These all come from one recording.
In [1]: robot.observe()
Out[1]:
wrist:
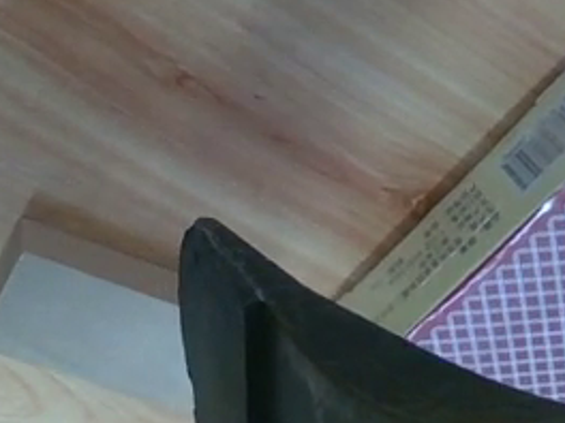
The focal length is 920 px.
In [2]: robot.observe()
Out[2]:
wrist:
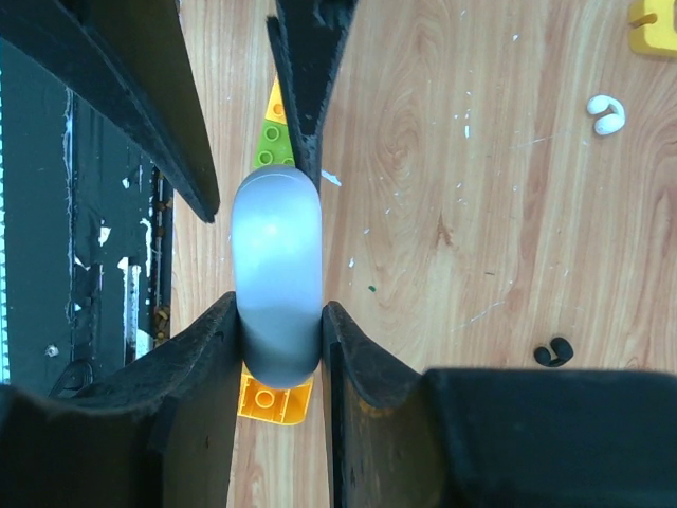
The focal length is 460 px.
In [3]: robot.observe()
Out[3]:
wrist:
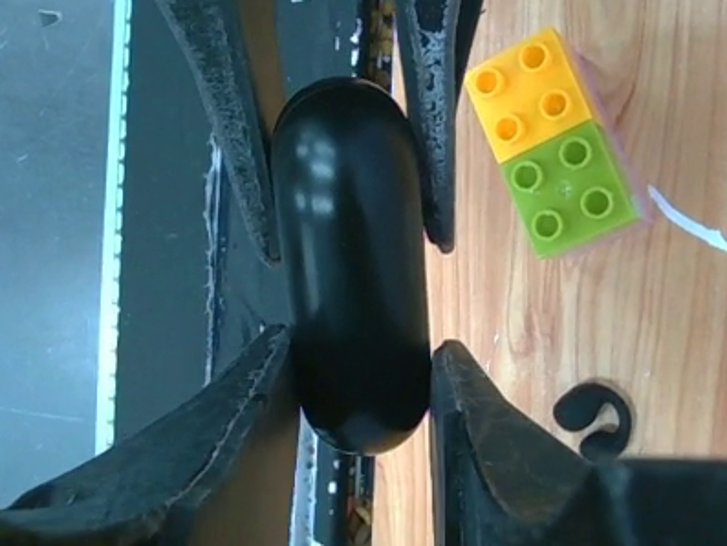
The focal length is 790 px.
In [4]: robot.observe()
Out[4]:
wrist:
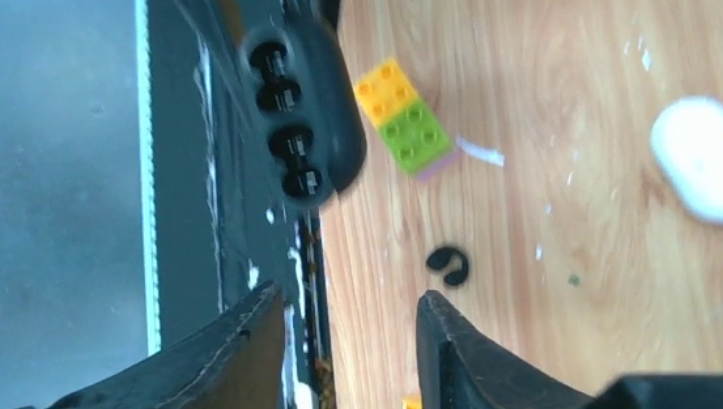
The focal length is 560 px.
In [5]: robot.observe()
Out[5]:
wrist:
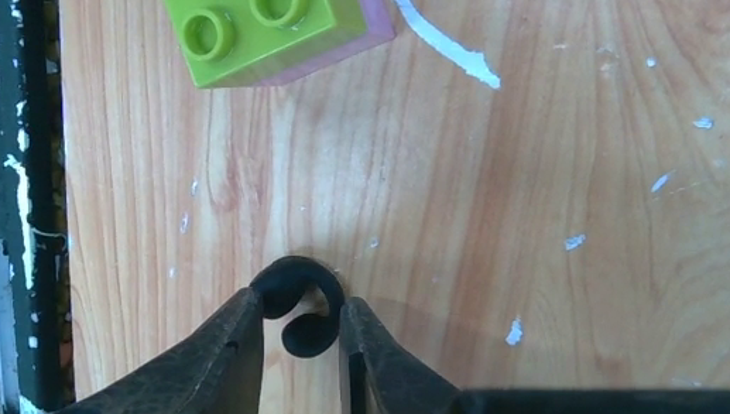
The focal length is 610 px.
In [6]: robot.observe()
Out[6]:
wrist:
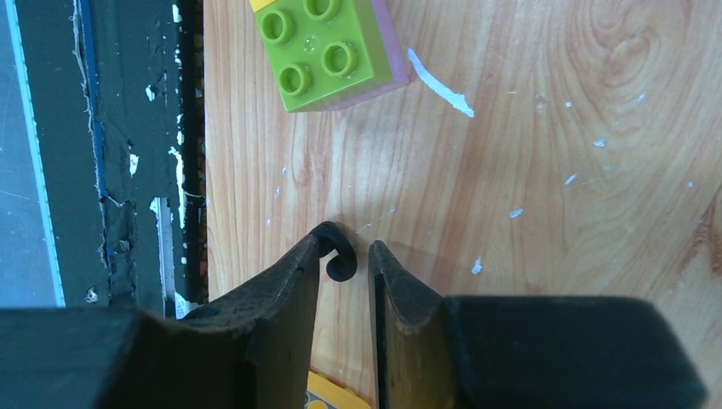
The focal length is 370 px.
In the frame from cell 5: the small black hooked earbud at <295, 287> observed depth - 15.5 centimeters.
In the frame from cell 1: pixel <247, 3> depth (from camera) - 15.6 centimeters.
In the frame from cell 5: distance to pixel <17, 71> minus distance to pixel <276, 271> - 2.5 centimeters.
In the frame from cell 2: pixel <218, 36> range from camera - 31.5 centimeters.
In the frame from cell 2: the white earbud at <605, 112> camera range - 33.1 centimeters.
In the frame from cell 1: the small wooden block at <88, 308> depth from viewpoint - 17.0 centimeters.
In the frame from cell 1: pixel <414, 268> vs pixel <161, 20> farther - Pixel <414, 268>.
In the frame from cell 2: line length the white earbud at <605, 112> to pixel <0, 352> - 49.5 centimeters.
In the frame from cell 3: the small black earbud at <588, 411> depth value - 25.9 centimeters.
